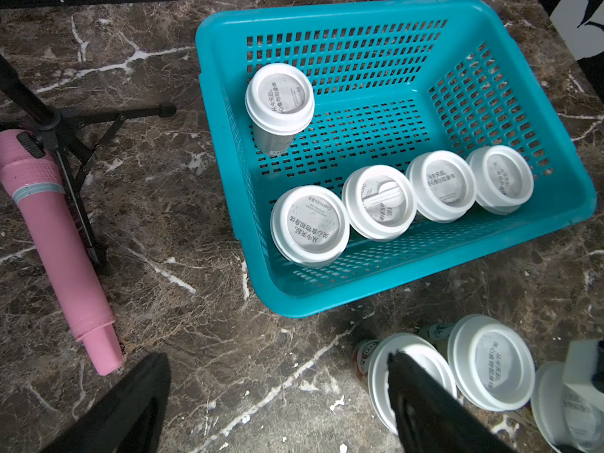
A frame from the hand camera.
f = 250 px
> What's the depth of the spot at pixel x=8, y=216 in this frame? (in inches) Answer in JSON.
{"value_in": 9.1}
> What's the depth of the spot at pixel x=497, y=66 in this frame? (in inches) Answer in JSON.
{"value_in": 12.4}
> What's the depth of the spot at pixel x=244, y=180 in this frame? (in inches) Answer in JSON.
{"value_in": 8.1}
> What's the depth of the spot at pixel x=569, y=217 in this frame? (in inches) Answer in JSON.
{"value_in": 10.2}
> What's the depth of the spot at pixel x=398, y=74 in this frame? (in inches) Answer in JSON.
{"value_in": 14.4}
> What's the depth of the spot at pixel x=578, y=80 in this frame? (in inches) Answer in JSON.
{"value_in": 19.7}
